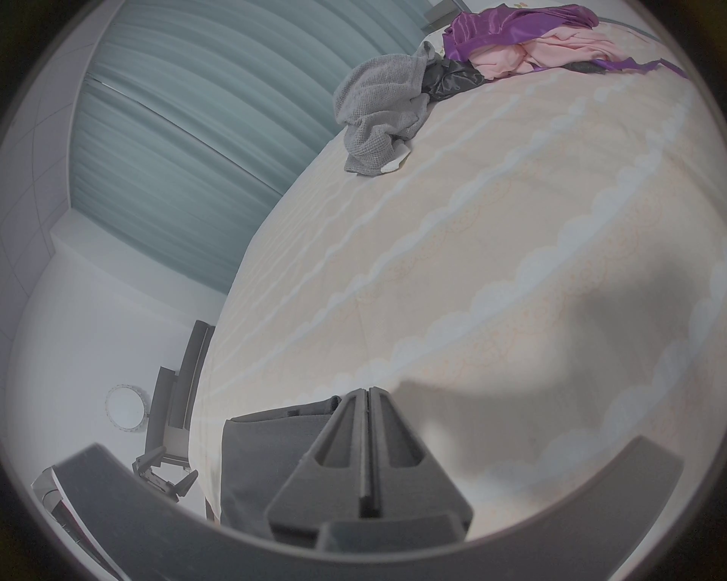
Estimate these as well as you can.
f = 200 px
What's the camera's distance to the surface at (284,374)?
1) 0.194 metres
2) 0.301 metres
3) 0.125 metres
1)
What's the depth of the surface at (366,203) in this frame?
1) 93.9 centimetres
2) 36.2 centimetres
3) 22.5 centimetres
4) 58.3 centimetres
3)
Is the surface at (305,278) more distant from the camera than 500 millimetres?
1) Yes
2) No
2)
